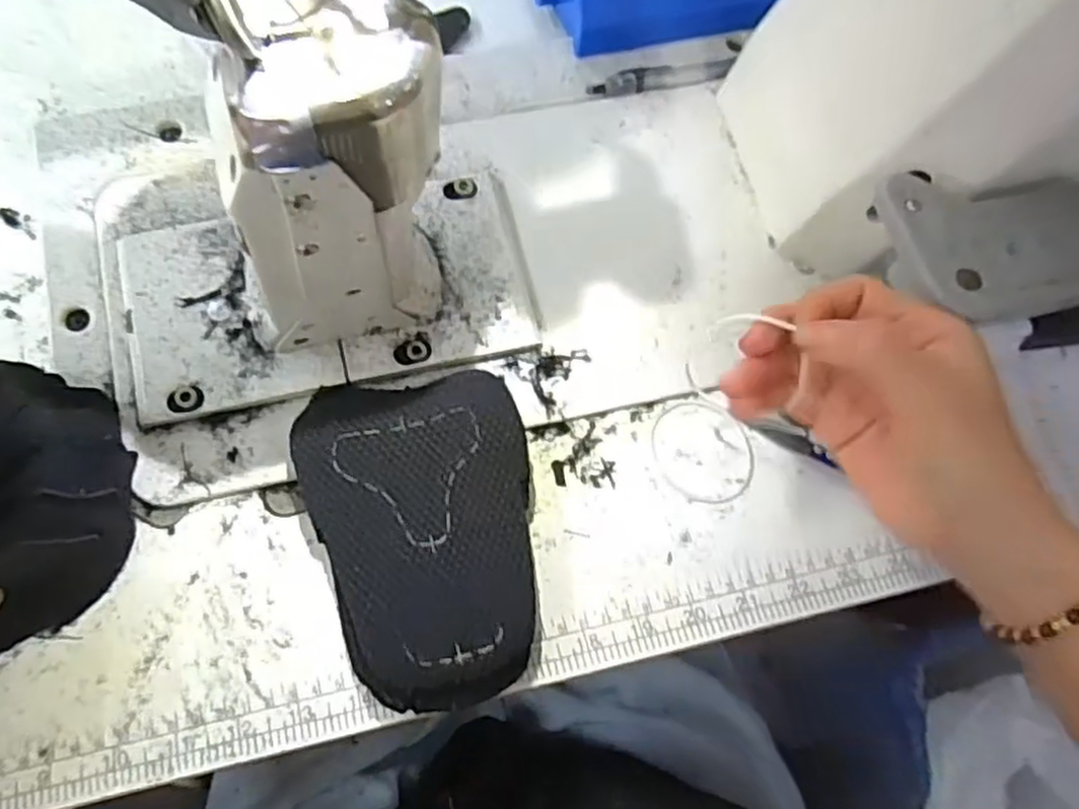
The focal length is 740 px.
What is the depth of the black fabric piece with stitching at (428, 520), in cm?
33.5
